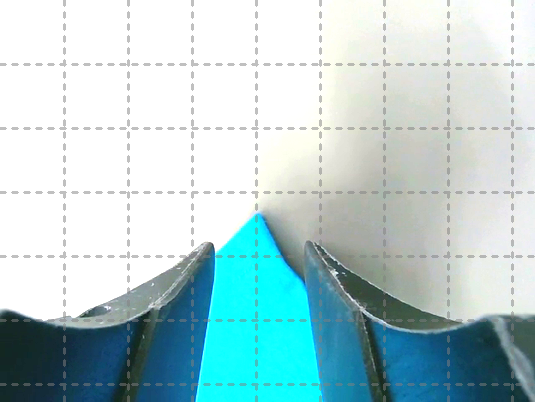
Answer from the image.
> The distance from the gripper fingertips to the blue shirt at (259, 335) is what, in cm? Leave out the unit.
4.8
